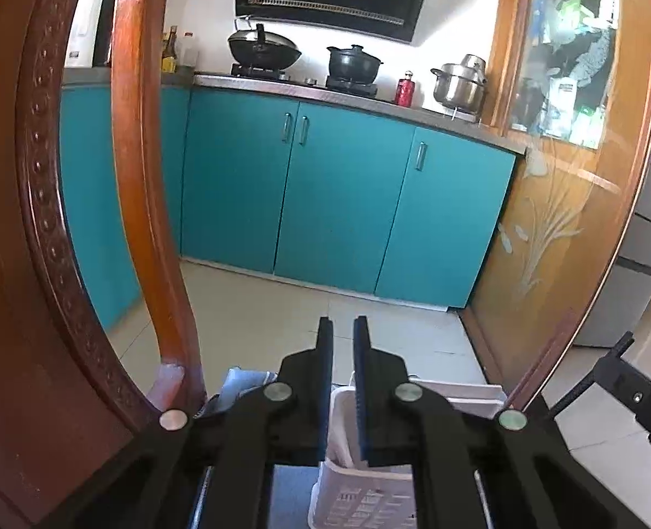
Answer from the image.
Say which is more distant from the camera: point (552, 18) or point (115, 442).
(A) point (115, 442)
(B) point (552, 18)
(B) point (552, 18)
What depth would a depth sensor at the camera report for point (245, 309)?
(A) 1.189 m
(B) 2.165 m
(A) 1.189 m
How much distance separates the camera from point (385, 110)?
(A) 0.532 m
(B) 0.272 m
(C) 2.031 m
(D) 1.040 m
(D) 1.040 m
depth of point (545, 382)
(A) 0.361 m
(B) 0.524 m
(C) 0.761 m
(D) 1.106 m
(C) 0.761 m
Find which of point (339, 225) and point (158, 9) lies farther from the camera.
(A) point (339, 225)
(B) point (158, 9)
(A) point (339, 225)
